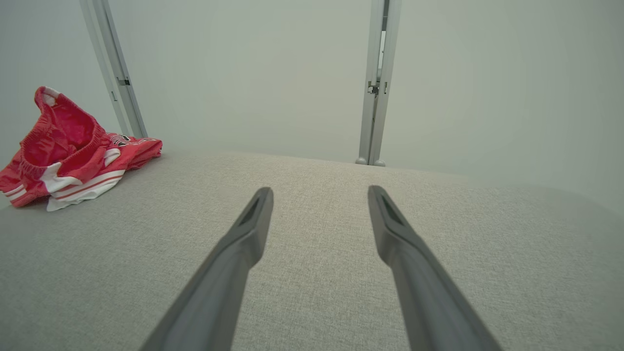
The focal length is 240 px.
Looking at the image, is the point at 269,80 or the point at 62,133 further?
the point at 269,80

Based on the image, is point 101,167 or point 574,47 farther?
point 574,47

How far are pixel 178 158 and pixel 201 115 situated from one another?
0.498 meters

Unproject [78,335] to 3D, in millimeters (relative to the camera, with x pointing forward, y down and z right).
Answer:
(214, 152, -222)

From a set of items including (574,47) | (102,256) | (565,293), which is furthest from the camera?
(574,47)

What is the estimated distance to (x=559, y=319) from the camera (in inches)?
8.30

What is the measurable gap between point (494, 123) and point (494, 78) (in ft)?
0.419

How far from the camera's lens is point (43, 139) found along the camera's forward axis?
0.356 metres

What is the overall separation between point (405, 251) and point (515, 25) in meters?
0.823

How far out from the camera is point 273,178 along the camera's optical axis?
44.2 centimetres

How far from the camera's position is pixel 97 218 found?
34.7 cm

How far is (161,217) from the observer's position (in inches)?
13.49

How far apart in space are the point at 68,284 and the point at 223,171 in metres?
0.271

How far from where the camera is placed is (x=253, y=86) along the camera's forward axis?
0.860 m

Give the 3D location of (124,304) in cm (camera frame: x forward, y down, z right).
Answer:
(23.6, 13.1, -19.0)

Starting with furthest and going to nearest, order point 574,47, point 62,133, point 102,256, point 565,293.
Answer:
point 574,47 → point 62,133 → point 102,256 → point 565,293

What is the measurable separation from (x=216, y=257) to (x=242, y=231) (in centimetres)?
1.2

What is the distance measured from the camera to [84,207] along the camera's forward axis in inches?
14.58

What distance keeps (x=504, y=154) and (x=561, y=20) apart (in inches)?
14.43

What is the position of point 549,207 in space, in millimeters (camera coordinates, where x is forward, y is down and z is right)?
(376, 52, 385)

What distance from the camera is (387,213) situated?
91 millimetres

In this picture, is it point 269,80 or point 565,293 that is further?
point 269,80

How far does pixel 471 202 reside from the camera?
38.0cm
